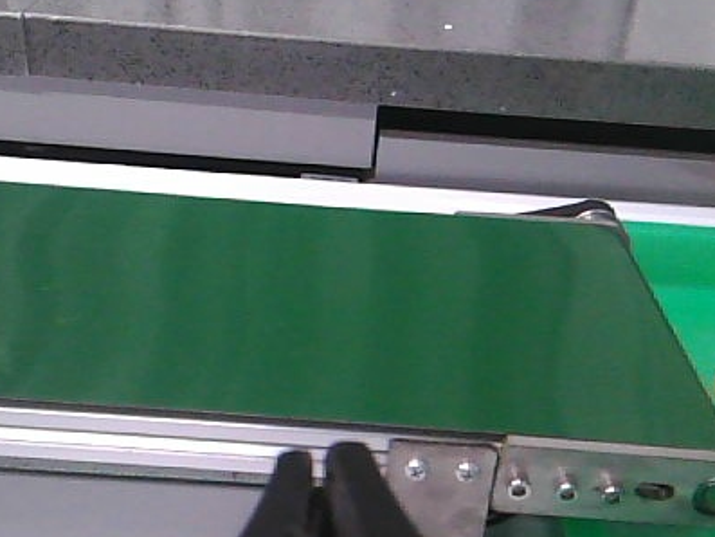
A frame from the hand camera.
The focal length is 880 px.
What is the depth value of the surface at (x=443, y=65)?
~0.547 metres
Quick one: how much further out is the surface at (x=660, y=128) than the surface at (x=193, y=402)?
~0.319 metres
Compute the depth of the surface at (x=4, y=339) in camera coordinates.
~0.297 metres
